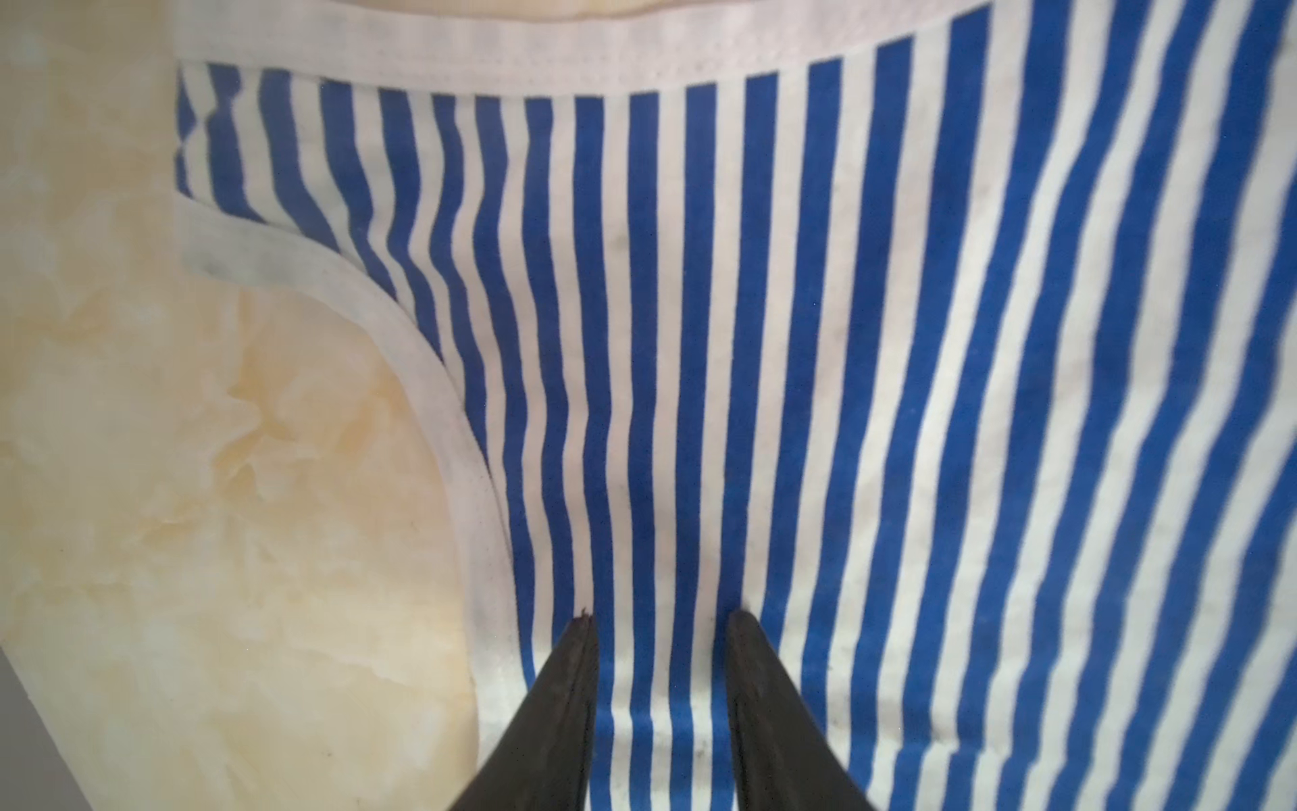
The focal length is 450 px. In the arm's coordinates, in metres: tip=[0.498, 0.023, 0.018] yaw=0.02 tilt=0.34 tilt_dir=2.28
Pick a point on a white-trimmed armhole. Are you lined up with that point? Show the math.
White-trimmed armhole: at (450, 392)
Going straight down, the gripper lands at: (658, 622)
Offset right in the picture ≈ -0.046 m
Offset up in the picture ≈ 0.048 m
Picture right, in the arm's axes = (cos(yaw), sin(yaw)) = (cos(0.02), sin(0.02)) = (1.000, 0.020)
Picture up, in the arm's axes = (-sin(yaw), cos(yaw)) = (-0.020, 1.000)
Move = offset right * picture right + offset up * picture up = -0.046 * (1.000, 0.020) + 0.048 * (-0.020, 1.000) = (-0.047, 0.047) m
Goal = tip + move = (0.498, 0.023) + (-0.047, 0.047) = (0.451, 0.070) m
Length of the move = sqrt((-0.047)^2 + 0.047^2) = 0.066 m
Lined up (within 0.02 m)? 0.066 >= 0.02, so no
